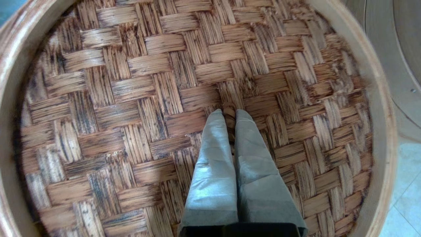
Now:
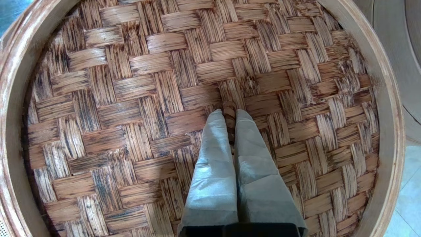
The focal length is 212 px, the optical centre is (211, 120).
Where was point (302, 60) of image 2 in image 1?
[298, 62]
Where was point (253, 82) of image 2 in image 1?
[252, 83]
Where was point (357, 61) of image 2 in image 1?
[349, 64]
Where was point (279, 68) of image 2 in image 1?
[276, 70]
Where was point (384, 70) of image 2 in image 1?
[376, 72]
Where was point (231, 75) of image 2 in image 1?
[230, 77]
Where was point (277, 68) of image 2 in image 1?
[275, 70]
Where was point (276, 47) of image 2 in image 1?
[273, 49]
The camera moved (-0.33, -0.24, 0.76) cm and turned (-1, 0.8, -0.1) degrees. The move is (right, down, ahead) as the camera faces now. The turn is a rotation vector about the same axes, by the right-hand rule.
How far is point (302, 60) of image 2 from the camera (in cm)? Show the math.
Match in image 1: (298, 62)
Lens distortion: small
Corrected for the turn = (298, 62) rotated by (1, -0.8, 0.1) degrees = (295, 58)
Parallax in x = 295 - 302 = -7 px, too small to triangulate
Depth by eye ≈ 15.2 cm
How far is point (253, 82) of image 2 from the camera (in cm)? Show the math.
Match in image 1: (252, 83)
Lens distortion: small
Corrected for the turn = (252, 83) rotated by (1, -0.8, 0.1) degrees = (249, 79)
Parallax in x = 249 - 253 = -4 px, too small to triangulate
Depth by eye ≈ 14.6 cm
